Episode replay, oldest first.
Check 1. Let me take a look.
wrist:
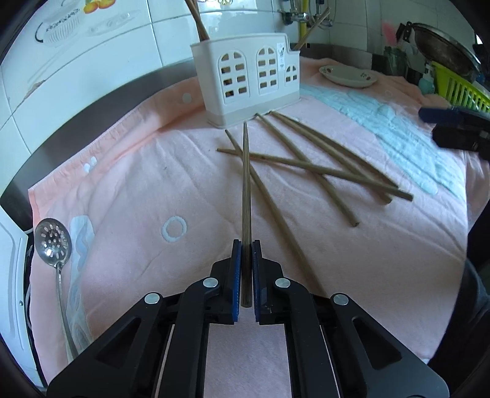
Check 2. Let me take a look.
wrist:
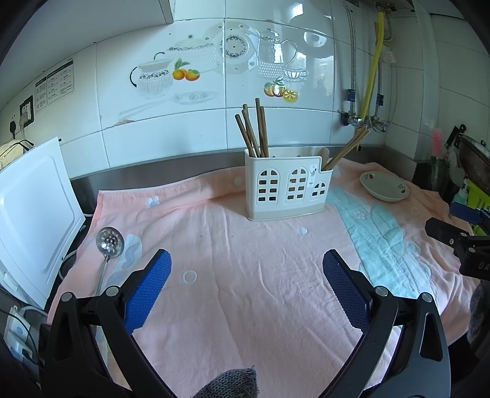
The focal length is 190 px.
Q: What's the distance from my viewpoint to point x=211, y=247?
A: 33.7 cm.
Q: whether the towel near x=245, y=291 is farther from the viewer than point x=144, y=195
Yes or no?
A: No.
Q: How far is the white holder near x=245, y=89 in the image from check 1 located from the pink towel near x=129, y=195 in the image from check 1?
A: 22.5 cm.
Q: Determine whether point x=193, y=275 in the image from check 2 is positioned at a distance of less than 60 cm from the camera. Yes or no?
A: Yes.
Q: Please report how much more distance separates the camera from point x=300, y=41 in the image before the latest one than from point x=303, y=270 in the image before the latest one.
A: 12.7 cm.
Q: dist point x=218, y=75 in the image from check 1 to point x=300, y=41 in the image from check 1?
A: 19.0 cm.
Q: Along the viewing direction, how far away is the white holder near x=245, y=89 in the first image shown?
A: 25.6 cm.
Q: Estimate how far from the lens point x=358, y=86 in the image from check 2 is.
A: 47.4 cm.
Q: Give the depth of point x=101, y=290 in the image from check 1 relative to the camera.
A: 12.1 cm.
